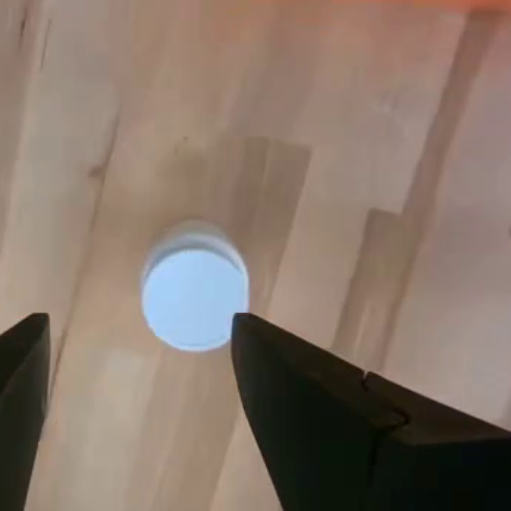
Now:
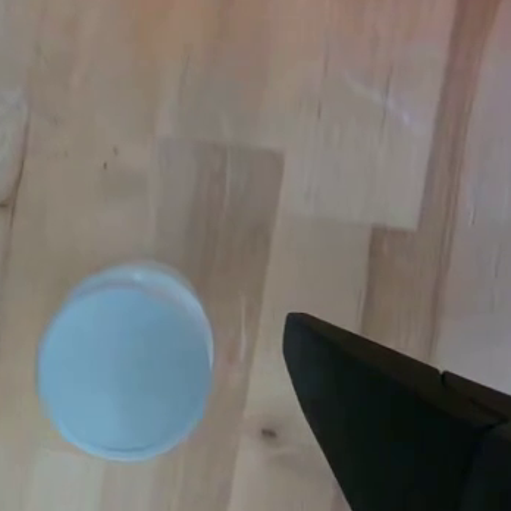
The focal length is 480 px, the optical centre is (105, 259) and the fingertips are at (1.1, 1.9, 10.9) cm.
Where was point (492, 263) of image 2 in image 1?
[454, 242]
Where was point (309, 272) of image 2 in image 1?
[319, 238]
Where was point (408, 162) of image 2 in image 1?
[403, 163]
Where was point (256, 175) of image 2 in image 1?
[289, 164]
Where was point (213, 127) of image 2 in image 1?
[262, 126]
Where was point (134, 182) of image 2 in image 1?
[197, 163]
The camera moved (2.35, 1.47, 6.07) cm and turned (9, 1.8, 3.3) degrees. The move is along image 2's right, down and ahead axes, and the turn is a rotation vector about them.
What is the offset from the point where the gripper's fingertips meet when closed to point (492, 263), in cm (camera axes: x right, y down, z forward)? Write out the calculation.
In image 1: (454, 242)
Lens distortion: small
Corrected for the turn = (454, 242) rotated by (-9, -1.8, -3.3) degrees = (433, 298)
Parallax in x = 433 - 492 = -59 px
Pixels from centre = 433 - 105 = 328 px
Depth = (focal length * move right - pixels from centre * move ahead) / parallax = (480 * 2.35 - 328 * 6.07) / (-59) = (1128 - 1990.96) / (-59) = -862.96 / (-59) = 14.6 cm
Right of the camera ≈ 12.0 cm
Down from the camera ≈ 0.1 cm
Offset = (right, down, depth) - fingertips = (12.0, 0.1, 14.6) - (1.1, 1.9, 10.9) = (10.9, -1.8, 3.7) cm
Would closing now pinch that exact spot? no
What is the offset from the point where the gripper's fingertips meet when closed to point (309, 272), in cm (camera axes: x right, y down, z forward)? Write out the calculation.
In image 1: (319, 238)
Lens distortion: small
Corrected for the turn = (319, 238) rotated by (-9, -1.8, -3.3) degrees = (302, 302)
Parallax in y = 302 - 272 = 30 px
Pixels from centre = 302 - 259 = 43 px
Depth = (focal length * move down - pixels from centre * move ahead) / parallax = (480 * 1.47 - 43 * 6.07) / 30 = (705.6 - 261.01) / 30 = 444.59 / 30 = 14.8 cm
Right of the camera = (x - centre x) * depth / focal length = (309 - 105) * 14.8 / 480 = 6.3 cm
Down from the camera = (y - centre y) * depth / focal length = (272 - 259) * 14.8 / 480 = 0.4 cm
Offset = (right, down, depth) - fingertips = (6.3, 0.4, 14.8) - (1.1, 1.9, 10.9) = (5.2, -1.5, 3.9) cm
Would closing now pinch that exact spot? no
